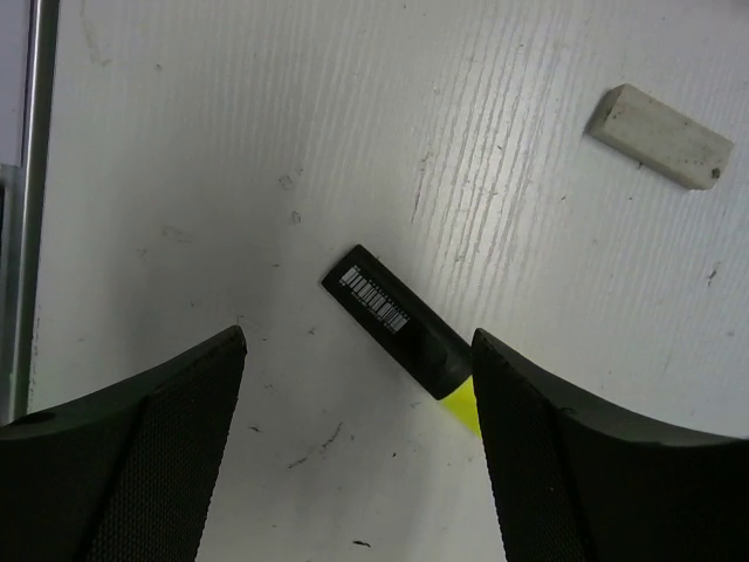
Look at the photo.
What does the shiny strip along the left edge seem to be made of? Metal
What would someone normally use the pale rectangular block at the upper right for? It looks like an eraser, which is normally used for rubbing out pencil marks.
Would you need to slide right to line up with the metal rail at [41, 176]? No.
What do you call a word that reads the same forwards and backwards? A word that reads the same in both directions is called a palindrome.
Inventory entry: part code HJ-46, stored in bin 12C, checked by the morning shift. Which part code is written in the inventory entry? The part code in the entry is HJ-46.
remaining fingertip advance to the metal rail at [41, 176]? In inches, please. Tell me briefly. Looks like 3.0 in.
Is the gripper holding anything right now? No, its jaws are open and don't appear to be gripping anything.
